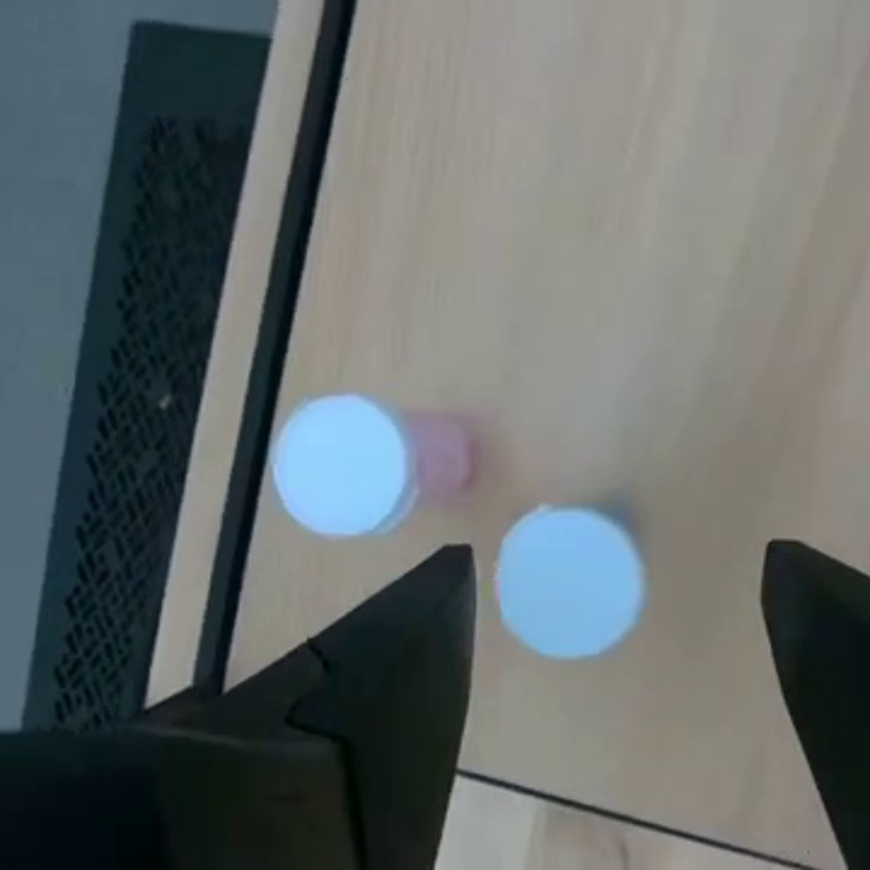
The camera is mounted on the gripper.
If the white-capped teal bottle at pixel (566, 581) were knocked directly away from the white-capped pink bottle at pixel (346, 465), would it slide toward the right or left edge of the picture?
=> right
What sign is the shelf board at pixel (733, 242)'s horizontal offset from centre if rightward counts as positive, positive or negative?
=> positive
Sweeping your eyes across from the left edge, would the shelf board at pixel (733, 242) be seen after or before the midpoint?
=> after
